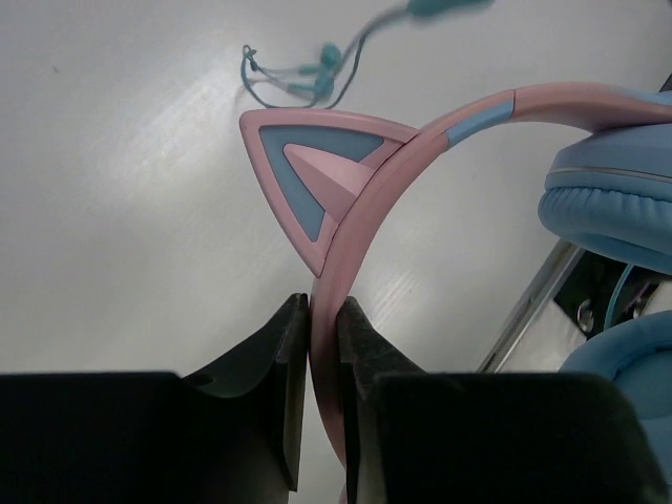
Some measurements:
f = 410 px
The spot at column 169, row 151 sits 28.9 cm from the camera.
Measured point to point, the spot at column 615, row 27 and the spot at column 611, row 338 are 44.6 cm apart.
Comparing the spot at column 615, row 27 and the spot at column 389, row 431, the more distant object is the spot at column 615, row 27.
Measured from the camera, the spot at column 263, row 21 sits behind the spot at column 68, row 350 by 5.2 cm.
Of the spot at column 611, row 338 and the spot at column 176, row 209, the camera is farther from the spot at column 176, row 209.
Taking depth into account, the spot at column 68, row 350 and the spot at column 169, row 151 are 14.8 cm apart.
